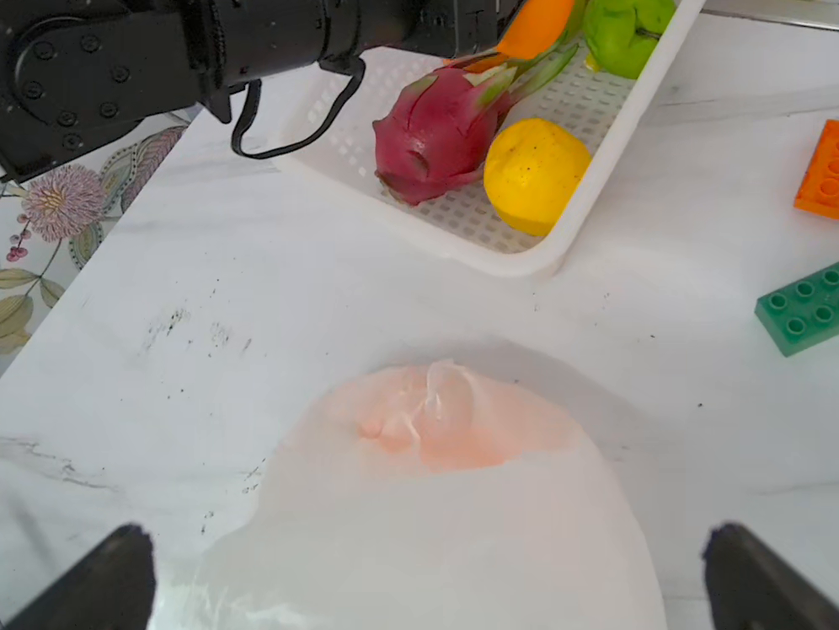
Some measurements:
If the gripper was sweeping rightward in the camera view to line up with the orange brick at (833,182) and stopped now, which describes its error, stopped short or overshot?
Stopped short

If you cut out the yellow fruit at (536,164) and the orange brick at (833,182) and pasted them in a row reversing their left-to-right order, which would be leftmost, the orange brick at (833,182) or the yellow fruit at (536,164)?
The orange brick

